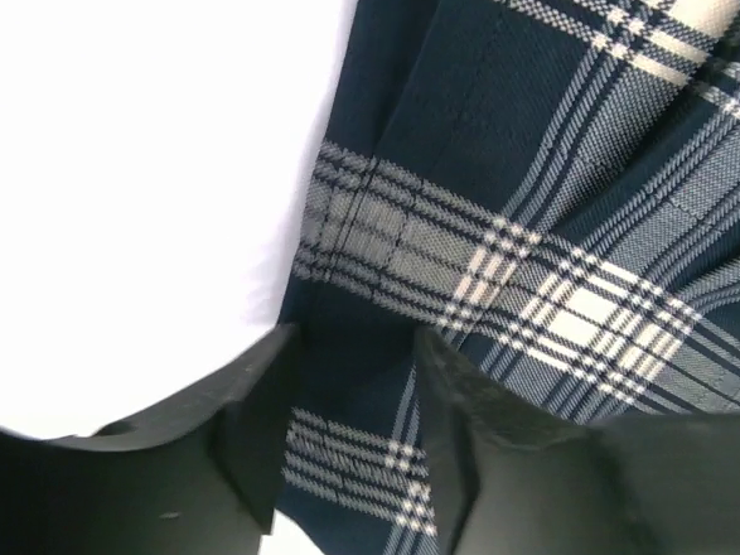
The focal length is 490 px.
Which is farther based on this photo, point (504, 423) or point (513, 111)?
point (513, 111)

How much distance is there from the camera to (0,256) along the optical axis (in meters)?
0.15

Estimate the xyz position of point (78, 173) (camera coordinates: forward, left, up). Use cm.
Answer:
(13.8, 8.2, 2.9)

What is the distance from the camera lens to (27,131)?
0.13m

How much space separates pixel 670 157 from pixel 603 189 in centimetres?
1.9

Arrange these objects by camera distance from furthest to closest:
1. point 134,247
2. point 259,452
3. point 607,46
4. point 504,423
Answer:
point 134,247
point 607,46
point 259,452
point 504,423

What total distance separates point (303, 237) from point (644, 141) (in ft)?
0.33

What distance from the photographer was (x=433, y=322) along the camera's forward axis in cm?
14.9

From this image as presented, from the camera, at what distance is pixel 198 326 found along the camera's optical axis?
6.27 inches

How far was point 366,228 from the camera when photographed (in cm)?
14.0

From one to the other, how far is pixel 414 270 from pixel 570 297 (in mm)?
49

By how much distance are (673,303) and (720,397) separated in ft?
0.14

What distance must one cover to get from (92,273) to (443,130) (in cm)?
11.2

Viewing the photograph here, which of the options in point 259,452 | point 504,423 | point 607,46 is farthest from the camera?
point 607,46

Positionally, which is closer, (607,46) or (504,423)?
(504,423)

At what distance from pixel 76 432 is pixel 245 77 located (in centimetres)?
13.6

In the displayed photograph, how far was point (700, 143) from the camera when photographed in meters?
0.13

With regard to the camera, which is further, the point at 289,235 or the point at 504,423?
the point at 289,235

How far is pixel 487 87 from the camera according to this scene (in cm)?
12.8

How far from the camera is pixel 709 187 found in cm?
13.8

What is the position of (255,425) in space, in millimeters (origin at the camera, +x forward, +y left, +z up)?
(92, 21, -28)

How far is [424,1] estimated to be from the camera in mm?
124

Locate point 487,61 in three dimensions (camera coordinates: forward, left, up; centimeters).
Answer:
(12.6, -3.0, 5.6)
